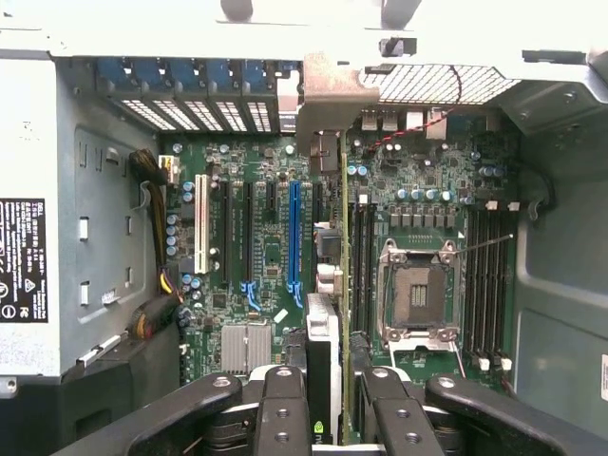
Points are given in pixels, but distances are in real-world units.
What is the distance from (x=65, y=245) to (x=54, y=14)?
0.115 meters

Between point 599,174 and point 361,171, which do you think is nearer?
point 599,174

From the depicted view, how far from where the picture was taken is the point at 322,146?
0.134 metres

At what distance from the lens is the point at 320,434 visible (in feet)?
0.402

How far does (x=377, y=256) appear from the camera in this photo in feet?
1.122

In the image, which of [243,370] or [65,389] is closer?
[65,389]

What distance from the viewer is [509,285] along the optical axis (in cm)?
34.8

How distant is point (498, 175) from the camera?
0.338 metres

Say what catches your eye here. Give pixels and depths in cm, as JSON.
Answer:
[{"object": "motherboard", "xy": [271, 237], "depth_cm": 33.9}, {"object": "CPU socket", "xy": [419, 294], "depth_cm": 34.4}]

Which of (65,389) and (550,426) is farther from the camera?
(65,389)

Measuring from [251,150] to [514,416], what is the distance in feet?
0.960

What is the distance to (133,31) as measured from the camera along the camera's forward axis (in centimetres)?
18.2

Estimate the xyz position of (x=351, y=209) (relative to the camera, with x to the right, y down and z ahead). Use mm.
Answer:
(43, -20, 331)

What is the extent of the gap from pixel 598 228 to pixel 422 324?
15.5 centimetres

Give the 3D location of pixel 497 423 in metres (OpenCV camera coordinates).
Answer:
(0.045, 0.044, 0.085)

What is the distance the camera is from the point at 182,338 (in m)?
0.338

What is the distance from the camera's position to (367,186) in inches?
13.36

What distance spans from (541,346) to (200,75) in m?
0.337
